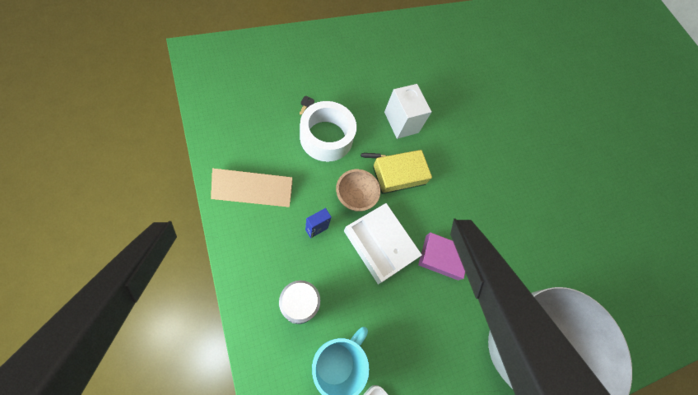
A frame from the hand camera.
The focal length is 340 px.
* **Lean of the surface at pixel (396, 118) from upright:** 0°
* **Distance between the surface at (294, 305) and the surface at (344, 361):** 17 cm
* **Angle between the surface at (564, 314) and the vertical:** 15°
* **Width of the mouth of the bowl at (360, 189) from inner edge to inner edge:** 7 cm
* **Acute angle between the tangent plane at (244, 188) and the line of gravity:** 56°
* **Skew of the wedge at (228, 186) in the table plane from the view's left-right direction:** 4°
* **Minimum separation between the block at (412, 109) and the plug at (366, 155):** 5 cm
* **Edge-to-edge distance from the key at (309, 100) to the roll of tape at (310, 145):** 2 cm
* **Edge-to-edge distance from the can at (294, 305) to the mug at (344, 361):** 4 cm
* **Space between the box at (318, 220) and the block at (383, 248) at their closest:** 3 cm
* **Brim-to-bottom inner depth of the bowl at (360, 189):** 3 cm
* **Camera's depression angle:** 67°
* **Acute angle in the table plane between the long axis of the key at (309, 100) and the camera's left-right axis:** 67°
